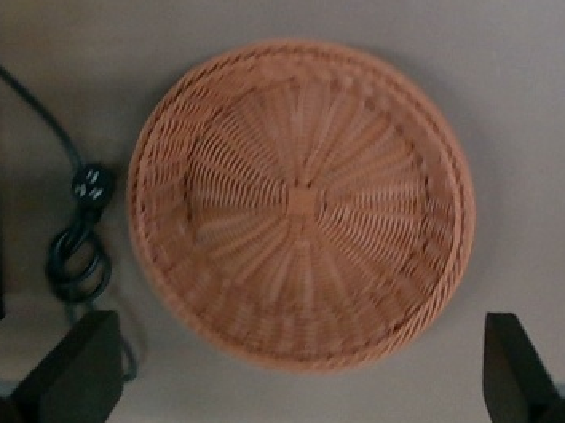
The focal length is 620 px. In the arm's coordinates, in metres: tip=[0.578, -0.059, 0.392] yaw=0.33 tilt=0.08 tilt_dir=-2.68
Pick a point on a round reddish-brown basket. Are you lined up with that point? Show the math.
Round reddish-brown basket: at (302, 192)
Spot straight below the gripper: (372, 106)
Offset right in the image ~ -0.065 m
Offset up in the image ~ -0.079 m
Image right, in the arm's axes = (cos(yaw), sin(yaw)) = (cos(0.33), sin(0.33)) = (0.946, 0.324)
Image up, in the arm's axes = (-sin(yaw), cos(yaw)) = (-0.324, 0.946)
Move = offset right * image right + offset up * image up = -0.065 * (0.946, 0.324) + (-0.079) * (-0.324, 0.946) = (-0.036, -0.096) m
Goal = tip + move = (0.578, -0.059) + (-0.036, -0.096) = (0.542, -0.155) m
Length of the move = sqrt((-0.036)**2 + (-0.096)**2) = 0.103 m
Lined up (within 0.02 m)? 0.103 >= 0.02, so no
